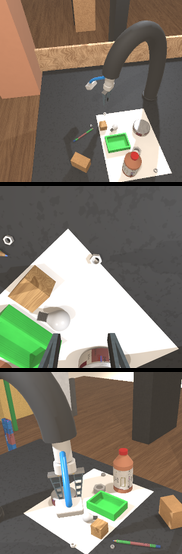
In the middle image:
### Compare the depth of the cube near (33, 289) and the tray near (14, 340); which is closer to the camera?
The nearer one is the cube.

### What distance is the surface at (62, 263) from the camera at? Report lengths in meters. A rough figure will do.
It's roughly 0.20 m from the lens.

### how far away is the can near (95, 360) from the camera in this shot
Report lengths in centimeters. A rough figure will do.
It's 25 cm away.

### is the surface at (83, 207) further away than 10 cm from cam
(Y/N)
Y

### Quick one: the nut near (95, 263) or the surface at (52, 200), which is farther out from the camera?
The nut near (95, 263), it's more distant.

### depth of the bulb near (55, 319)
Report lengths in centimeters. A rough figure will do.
Looks like 21 cm.

